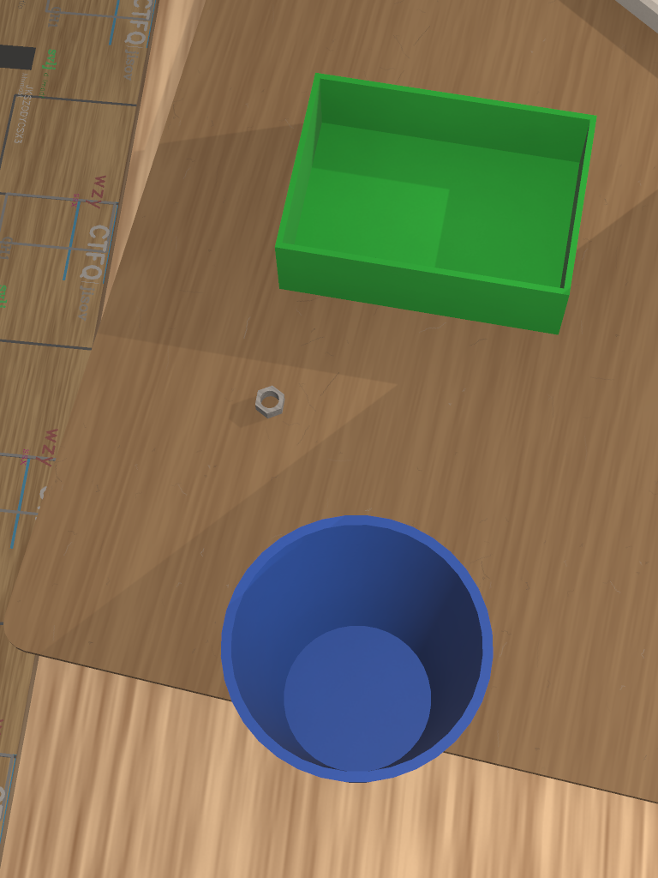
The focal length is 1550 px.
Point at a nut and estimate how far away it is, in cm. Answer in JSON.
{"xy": [266, 393], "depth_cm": 55.9}
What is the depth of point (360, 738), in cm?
51.2
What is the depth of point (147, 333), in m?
0.572
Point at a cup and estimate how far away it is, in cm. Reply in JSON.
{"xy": [356, 648], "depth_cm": 52.3}
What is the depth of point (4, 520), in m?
1.490
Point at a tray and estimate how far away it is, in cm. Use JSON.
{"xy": [435, 203], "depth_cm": 58.6}
